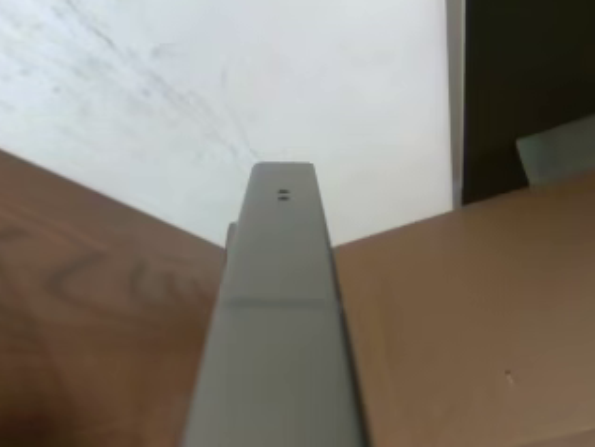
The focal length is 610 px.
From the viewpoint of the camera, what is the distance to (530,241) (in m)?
1.07

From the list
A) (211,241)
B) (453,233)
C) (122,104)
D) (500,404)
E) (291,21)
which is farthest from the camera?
(453,233)

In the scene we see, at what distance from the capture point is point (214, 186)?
695mm

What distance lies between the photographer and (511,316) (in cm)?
104.6

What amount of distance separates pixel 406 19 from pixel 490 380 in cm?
74.9

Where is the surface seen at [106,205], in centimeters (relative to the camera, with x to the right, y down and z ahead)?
(-19.7, -1.8, 62.7)

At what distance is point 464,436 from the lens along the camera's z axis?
3.364 ft

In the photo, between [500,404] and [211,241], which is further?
[500,404]

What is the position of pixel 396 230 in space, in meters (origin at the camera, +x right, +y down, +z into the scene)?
(0.184, 0.014, 1.143)

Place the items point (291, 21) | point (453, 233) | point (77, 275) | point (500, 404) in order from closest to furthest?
point (291, 21)
point (77, 275)
point (500, 404)
point (453, 233)

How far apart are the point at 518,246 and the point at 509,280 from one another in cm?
6.2

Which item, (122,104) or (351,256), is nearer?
(122,104)

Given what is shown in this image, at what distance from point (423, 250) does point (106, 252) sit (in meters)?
0.67

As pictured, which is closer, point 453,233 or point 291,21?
point 291,21

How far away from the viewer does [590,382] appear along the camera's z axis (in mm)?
988

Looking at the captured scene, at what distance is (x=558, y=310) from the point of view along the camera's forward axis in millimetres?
1026

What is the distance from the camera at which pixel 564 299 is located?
40.44 inches

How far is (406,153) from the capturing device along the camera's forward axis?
755 mm

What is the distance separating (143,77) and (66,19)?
0.278 feet

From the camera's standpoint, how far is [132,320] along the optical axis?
0.60 meters

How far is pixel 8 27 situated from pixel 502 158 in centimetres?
95.7

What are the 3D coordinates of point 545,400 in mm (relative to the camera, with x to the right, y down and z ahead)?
(412, 295, 1002)

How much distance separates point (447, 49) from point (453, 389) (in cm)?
69.1
